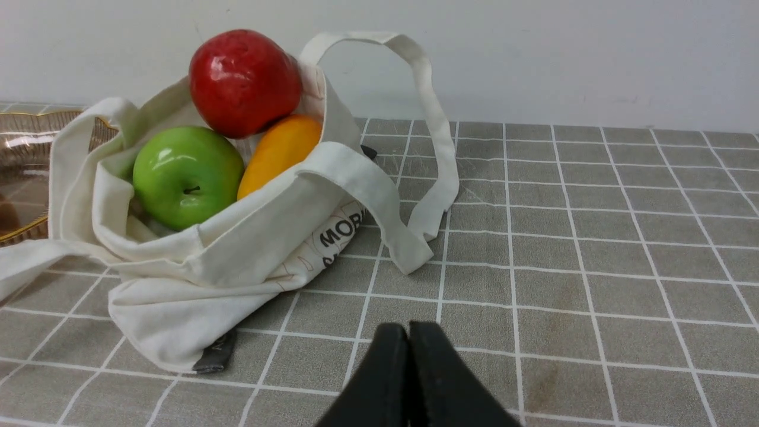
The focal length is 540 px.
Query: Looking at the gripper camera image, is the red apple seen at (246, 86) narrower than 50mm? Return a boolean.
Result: False
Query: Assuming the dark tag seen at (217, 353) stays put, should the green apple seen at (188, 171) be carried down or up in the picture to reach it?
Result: Down
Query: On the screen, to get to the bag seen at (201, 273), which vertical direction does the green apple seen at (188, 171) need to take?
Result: Down
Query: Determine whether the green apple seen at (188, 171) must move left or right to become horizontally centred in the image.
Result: Right
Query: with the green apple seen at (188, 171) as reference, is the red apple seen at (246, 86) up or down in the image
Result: Up
